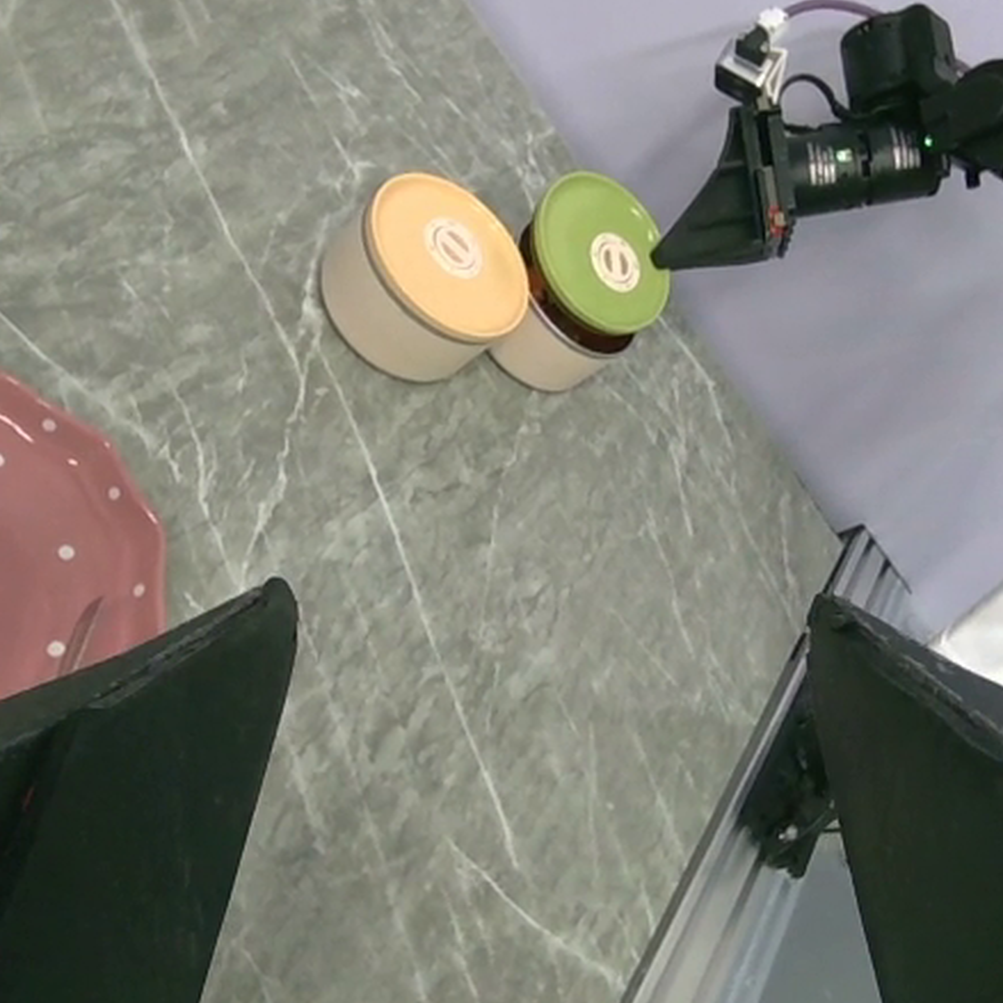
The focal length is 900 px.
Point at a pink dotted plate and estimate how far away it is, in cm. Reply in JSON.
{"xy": [5, 519], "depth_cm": 38.6}
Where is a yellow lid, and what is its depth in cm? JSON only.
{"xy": [446, 259], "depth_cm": 55.1}
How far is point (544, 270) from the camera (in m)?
0.583
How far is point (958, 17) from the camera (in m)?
0.667
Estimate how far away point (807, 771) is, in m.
0.686
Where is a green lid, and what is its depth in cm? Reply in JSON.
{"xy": [595, 236], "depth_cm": 61.3}
